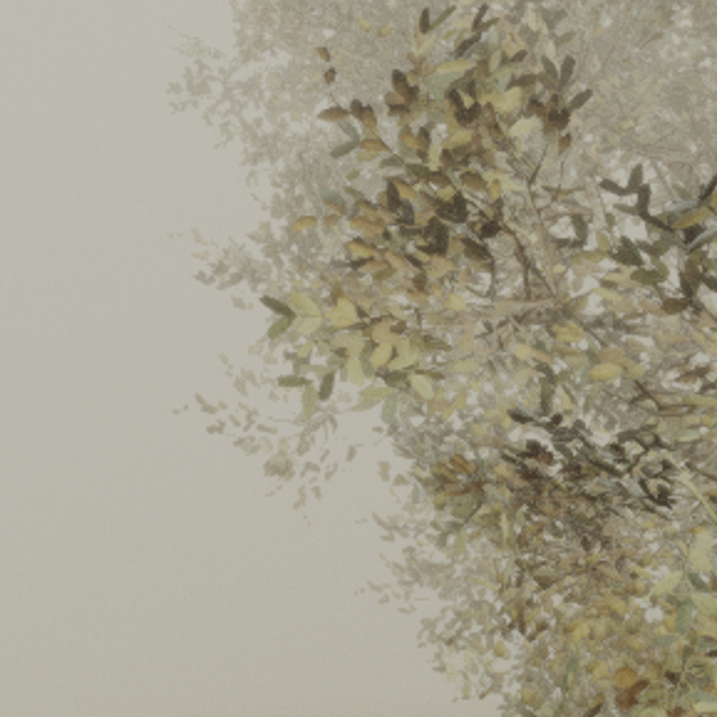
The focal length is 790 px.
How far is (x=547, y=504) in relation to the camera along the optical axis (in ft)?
13.7

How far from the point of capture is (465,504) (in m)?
4.39

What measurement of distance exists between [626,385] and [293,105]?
4.48 metres

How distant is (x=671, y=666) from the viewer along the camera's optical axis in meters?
4.62

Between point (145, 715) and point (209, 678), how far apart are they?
85.4ft

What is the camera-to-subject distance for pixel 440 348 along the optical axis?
12.5 feet

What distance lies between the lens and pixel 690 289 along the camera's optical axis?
3.57 metres

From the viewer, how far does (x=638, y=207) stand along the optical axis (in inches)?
155

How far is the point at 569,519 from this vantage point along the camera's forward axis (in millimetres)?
4440

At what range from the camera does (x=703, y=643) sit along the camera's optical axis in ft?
15.1

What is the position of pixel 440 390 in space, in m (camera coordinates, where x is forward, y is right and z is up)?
(3.81, 0.33, -0.12)

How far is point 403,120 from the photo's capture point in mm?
3903
